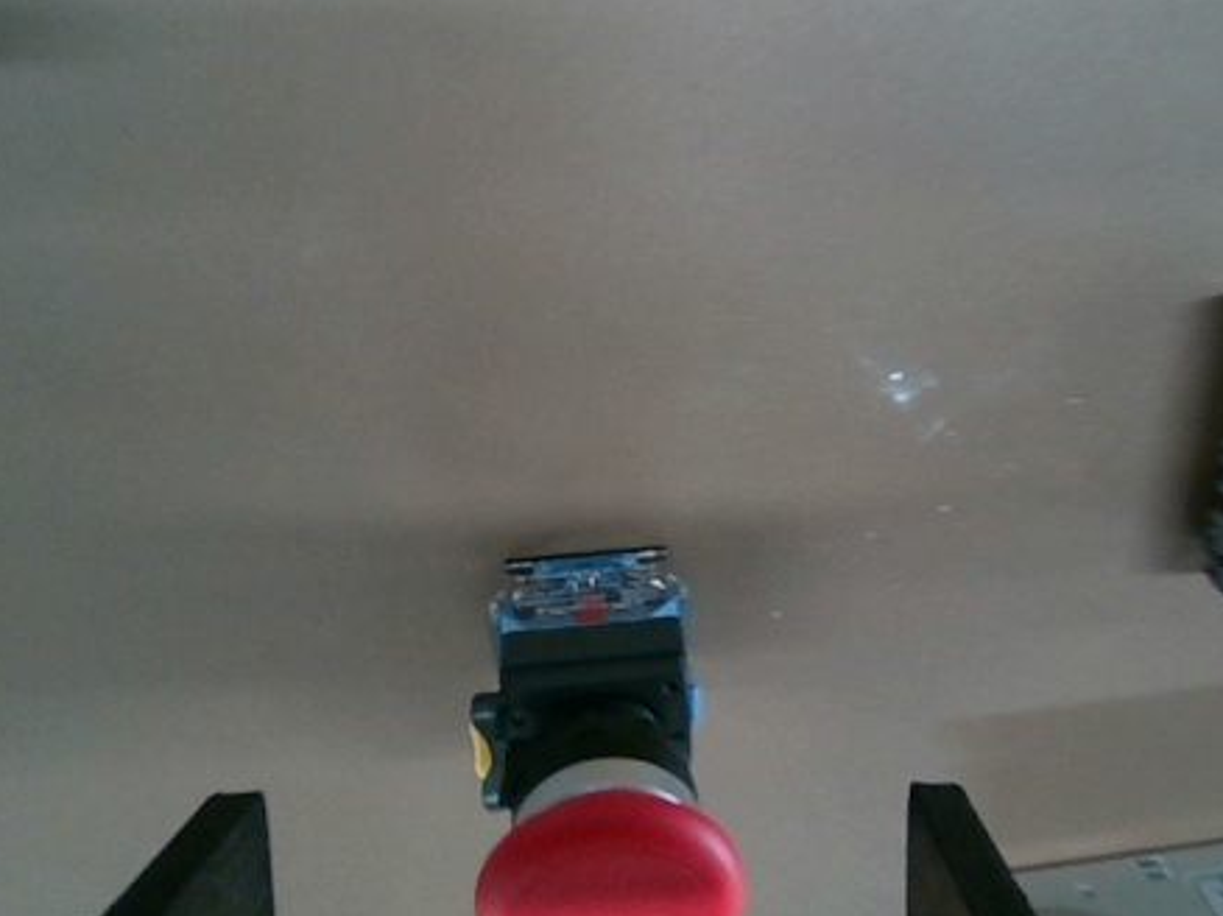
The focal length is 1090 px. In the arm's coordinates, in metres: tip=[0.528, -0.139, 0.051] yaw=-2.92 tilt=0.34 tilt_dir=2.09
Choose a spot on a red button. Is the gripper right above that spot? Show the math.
Red button: pixel (607, 895)
Where the gripper would land: (594, 812)
Offset right in the image ≈ 0.002 m
Offset up in the image ≈ -0.002 m
Image right, in the arm's axes = (cos(yaw), sin(yaw)) = (cos(-2.92), sin(-2.92)) = (-0.976, -0.220)
Image up, in the arm's axes = (-sin(yaw), cos(yaw)) = (0.220, -0.976)
Move = offset right × image right + offset up × image up = 0.002 × (-0.976, -0.220) + (-0.002) × (0.220, -0.976) = (-0.002, 0.002) m
Target = tip + move = (0.528, -0.139) + (-0.002, 0.002) = (0.526, -0.137) m
Length of the move = √((-0.002)² + 0.002²) = 0.003 m
Lined up (within 0.02 m)? 0.003 < 0.02, so yes
